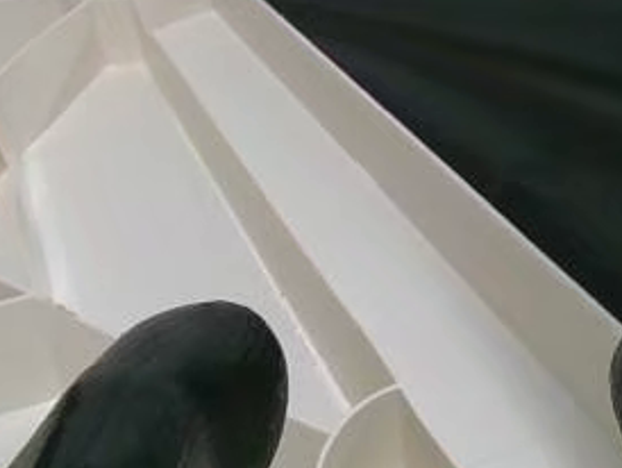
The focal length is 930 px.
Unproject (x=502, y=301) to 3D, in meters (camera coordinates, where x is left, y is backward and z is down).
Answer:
(-0.050, -0.236, 0.017)

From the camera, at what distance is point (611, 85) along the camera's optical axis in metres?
0.36

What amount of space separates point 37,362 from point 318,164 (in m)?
0.14

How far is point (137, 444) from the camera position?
69 millimetres

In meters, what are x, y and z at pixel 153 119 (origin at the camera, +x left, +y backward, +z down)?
(0.062, -0.374, -0.045)

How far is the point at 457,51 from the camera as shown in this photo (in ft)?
1.32

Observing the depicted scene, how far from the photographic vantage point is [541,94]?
0.36m

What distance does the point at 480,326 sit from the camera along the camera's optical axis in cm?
23.7

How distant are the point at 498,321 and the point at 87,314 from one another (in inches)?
4.46

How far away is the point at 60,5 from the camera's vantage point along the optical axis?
1.470ft

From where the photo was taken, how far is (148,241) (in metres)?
0.29

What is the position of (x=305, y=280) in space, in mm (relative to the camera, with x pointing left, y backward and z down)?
(1, -253, 13)

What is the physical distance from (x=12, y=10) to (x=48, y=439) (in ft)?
1.33

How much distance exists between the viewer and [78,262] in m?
0.28

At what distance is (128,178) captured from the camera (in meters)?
0.33

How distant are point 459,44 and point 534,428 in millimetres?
244
